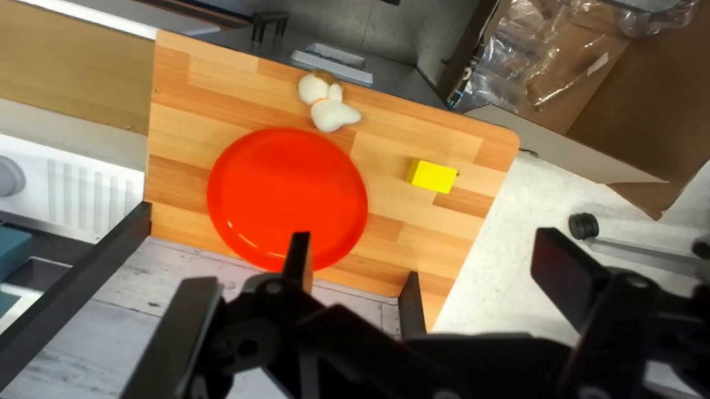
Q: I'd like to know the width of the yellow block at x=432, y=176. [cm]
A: Just about 3.0 cm.
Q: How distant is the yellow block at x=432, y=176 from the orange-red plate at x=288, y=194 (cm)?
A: Best guess: 16.7 cm.
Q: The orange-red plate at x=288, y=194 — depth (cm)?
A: Depth: 47.9 cm.
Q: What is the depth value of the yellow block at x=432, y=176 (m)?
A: I'd say 0.438 m.
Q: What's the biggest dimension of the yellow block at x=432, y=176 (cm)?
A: That's around 5.1 cm.
